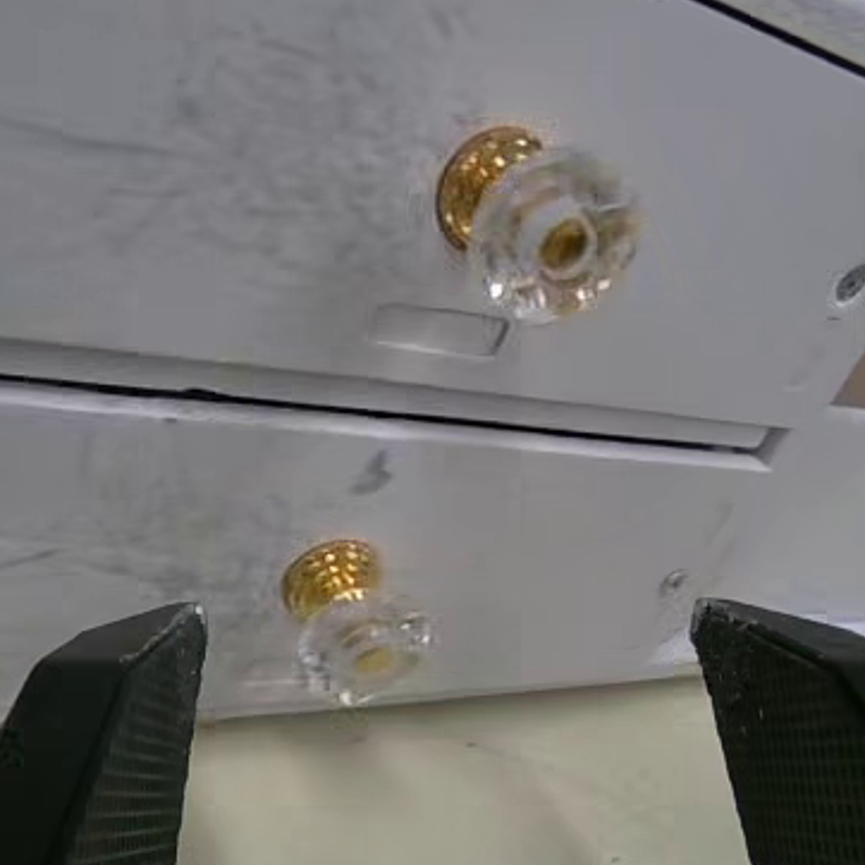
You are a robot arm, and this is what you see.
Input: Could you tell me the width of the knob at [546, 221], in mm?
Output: I'd estimate 22 mm.
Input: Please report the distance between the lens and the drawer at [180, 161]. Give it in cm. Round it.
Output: I'd say 9 cm.
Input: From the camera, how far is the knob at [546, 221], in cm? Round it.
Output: The camera is 9 cm from the knob at [546, 221].
